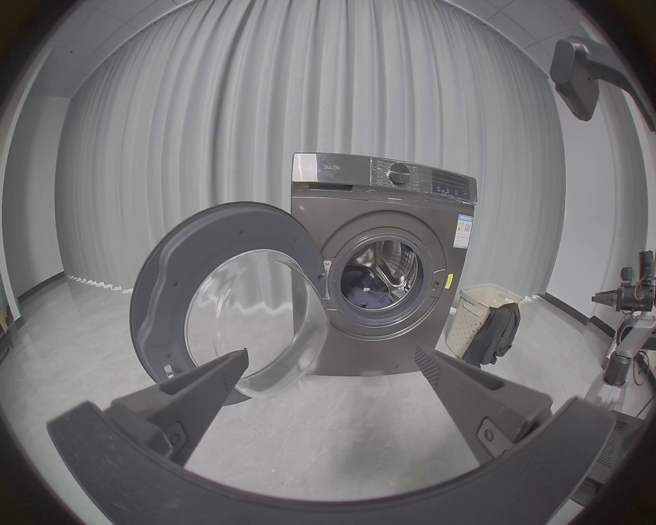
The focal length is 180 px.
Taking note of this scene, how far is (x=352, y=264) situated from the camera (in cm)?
84.3

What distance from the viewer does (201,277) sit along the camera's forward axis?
233mm

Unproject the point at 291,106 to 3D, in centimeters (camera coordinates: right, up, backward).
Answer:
(-20.3, 87.7, -78.9)

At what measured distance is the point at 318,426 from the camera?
478mm

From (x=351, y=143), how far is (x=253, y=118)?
579mm

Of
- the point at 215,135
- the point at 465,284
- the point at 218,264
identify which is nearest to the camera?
the point at 218,264

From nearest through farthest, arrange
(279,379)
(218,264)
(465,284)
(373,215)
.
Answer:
(218,264)
(279,379)
(373,215)
(465,284)

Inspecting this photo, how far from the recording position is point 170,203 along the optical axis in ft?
2.930

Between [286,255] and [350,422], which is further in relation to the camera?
[350,422]

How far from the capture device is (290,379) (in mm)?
350

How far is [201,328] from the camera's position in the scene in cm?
23.5

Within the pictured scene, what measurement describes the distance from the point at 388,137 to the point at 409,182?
67.4 centimetres

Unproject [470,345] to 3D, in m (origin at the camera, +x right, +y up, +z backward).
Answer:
(0.653, -0.381, -0.628)

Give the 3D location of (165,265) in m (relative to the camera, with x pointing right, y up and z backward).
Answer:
(-0.219, -0.005, -0.188)

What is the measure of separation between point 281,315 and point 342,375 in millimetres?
476

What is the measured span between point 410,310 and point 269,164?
99.8 centimetres

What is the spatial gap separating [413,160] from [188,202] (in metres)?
1.400

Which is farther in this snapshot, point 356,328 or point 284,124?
point 284,124

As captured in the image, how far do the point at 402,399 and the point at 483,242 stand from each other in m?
1.239

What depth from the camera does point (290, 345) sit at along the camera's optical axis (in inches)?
17.51

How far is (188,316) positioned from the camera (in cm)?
22.4

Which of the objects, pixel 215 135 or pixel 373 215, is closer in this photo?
pixel 373 215

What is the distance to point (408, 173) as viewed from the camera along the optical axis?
0.430 metres
